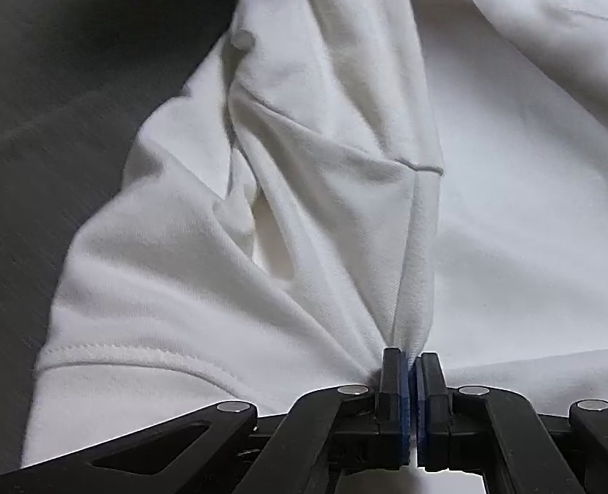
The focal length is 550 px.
Question: Work out which of the spot at (415, 115) and the spot at (406, 289) is closer to the camera.
Answer: The spot at (406, 289).

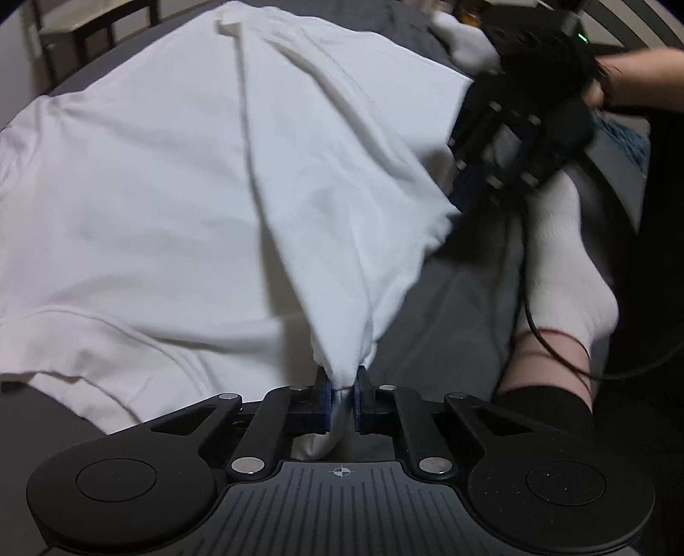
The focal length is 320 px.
Question: Work out which of the spot at (445, 63) and the spot at (515, 336) is closer to the camera.
Answer: The spot at (515, 336).

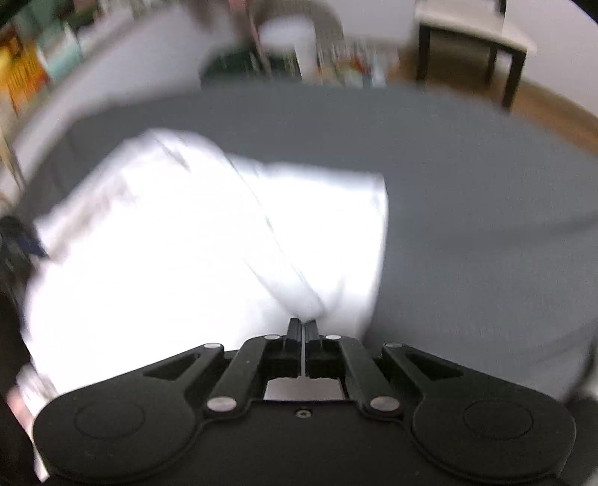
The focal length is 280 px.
Question: Work out which of the spot at (442, 258) and the spot at (348, 67) is closer to the camera.
Answer: The spot at (442, 258).

